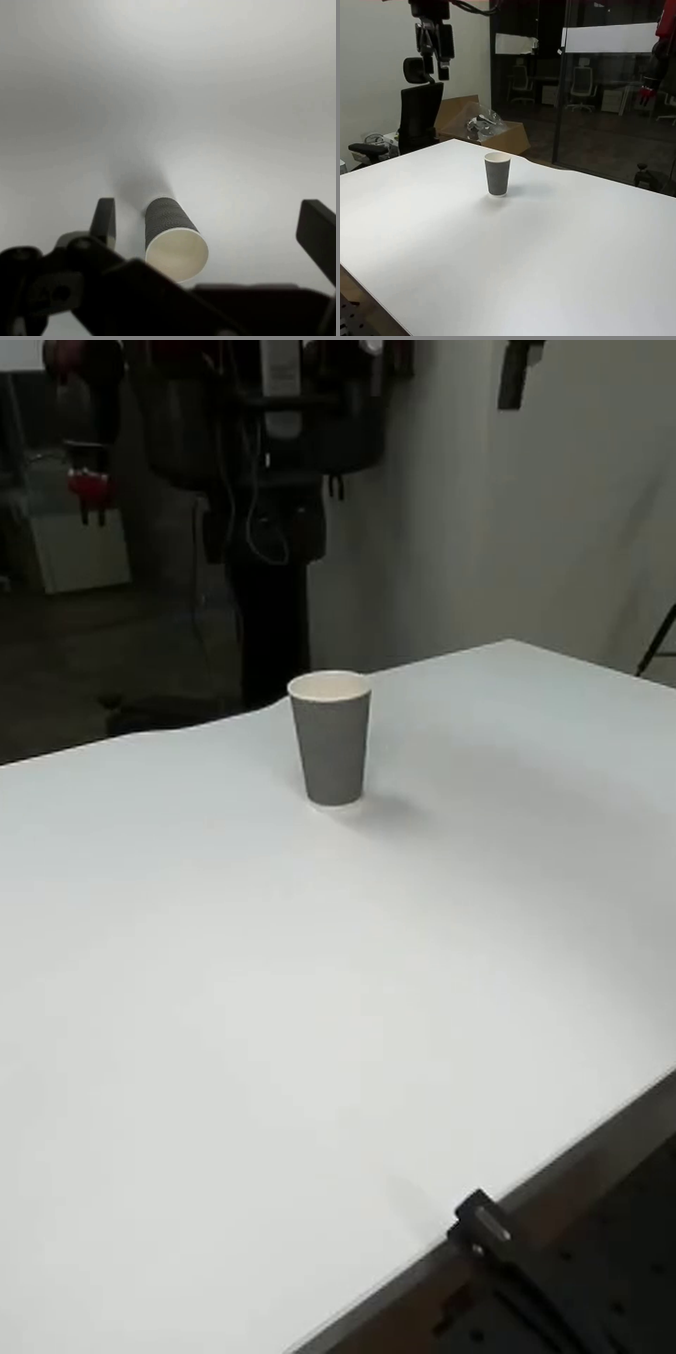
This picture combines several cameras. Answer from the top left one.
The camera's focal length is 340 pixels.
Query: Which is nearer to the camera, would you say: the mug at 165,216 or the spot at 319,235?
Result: The nearer one is the spot at 319,235.
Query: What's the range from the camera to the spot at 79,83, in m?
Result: It's about 0.498 m away.
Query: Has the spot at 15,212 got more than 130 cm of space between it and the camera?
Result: No
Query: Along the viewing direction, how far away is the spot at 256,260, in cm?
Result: Roughly 66.0 cm.
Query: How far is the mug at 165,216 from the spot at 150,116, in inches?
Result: Around 6.3 in.
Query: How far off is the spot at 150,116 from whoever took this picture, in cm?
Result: That's 53.3 cm.
